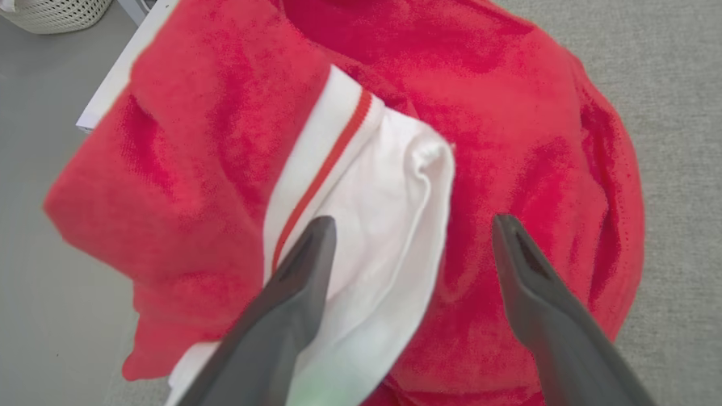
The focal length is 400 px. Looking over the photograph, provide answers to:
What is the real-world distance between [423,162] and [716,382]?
4.81 inches

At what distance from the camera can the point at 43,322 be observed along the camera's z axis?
72.7 centimetres

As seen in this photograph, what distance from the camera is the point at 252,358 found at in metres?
0.069

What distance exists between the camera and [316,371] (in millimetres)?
93

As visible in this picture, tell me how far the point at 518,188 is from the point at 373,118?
0.153ft

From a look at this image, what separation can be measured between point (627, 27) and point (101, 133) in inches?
8.43

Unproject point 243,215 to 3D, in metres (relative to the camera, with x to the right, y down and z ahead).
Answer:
(-0.030, 0.003, 0.106)

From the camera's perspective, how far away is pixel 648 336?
0.125 metres

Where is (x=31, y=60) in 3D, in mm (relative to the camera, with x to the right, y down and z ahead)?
(-850, -367, 1059)

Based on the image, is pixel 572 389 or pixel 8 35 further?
pixel 8 35

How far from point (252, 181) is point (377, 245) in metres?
0.037

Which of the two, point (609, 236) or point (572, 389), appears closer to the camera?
point (572, 389)

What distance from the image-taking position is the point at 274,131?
0.336 ft

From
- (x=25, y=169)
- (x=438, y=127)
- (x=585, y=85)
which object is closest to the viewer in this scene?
(x=438, y=127)

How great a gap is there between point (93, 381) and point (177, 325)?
0.686 metres

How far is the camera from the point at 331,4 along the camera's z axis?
119 millimetres

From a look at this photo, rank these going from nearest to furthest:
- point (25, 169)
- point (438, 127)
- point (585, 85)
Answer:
point (438, 127)
point (585, 85)
point (25, 169)

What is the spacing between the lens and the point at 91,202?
0.327 ft

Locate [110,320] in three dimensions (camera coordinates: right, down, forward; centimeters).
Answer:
(-41.6, 19.7, 68.6)

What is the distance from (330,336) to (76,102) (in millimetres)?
1084

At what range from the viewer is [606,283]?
0.122 meters

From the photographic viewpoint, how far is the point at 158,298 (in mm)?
118
